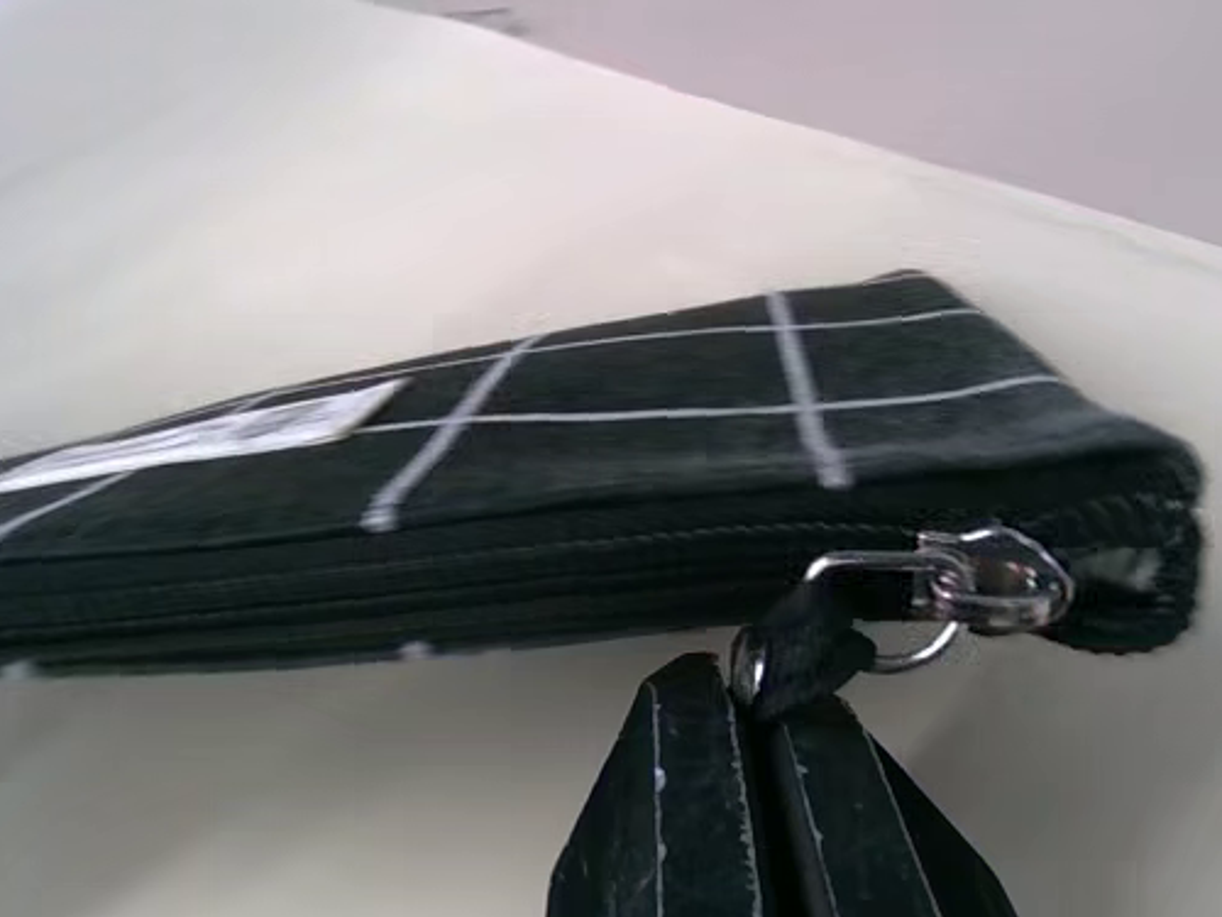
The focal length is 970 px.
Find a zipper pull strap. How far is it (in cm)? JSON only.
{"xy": [991, 580], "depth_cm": 8.1}
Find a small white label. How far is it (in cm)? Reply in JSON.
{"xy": [316, 421], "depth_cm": 13.1}
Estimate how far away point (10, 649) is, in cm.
10.7
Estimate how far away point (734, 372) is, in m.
0.13
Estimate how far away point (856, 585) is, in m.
0.08
